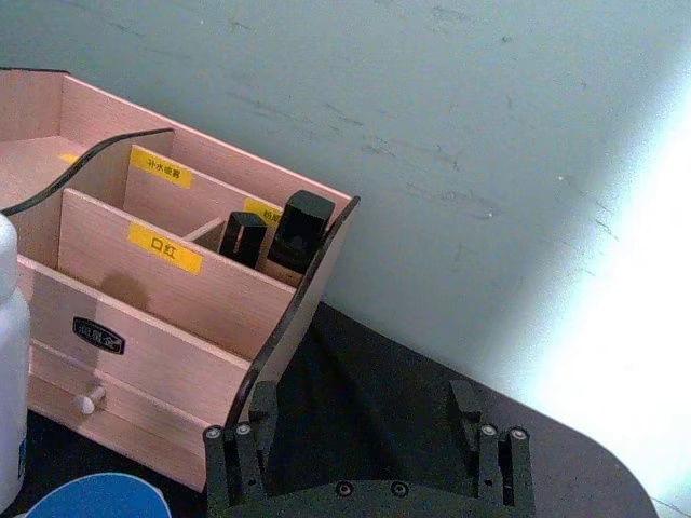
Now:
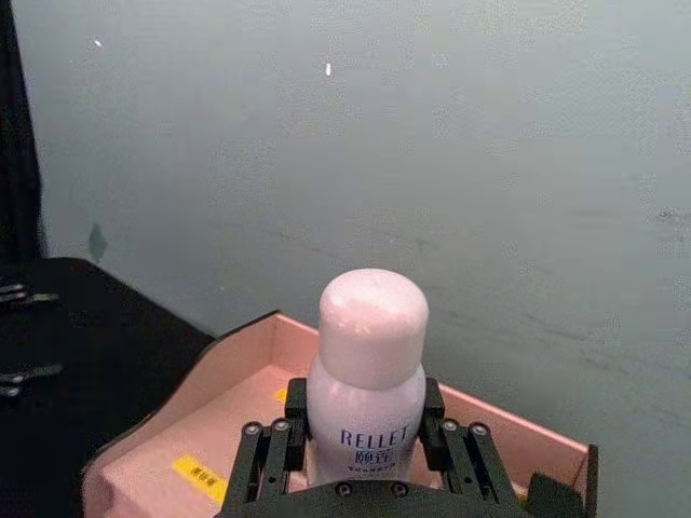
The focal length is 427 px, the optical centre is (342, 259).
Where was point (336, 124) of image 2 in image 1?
out of view
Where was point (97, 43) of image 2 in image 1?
out of view
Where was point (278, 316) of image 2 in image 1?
[65, 76]
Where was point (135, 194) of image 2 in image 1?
out of view
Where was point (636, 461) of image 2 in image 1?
[393, 232]
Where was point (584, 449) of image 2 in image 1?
[349, 198]
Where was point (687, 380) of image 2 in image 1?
[434, 159]
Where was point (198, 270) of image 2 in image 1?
out of view
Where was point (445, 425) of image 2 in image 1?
on the gripper
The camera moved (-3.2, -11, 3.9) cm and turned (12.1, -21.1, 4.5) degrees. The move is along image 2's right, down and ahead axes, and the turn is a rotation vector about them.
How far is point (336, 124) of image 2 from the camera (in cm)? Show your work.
In image 1: out of view, so can't triangulate
Estimated depth ≈ 42.0 cm
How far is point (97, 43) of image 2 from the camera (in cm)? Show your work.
In image 1: out of view, so can't triangulate
Estimated depth ≈ 62.8 cm
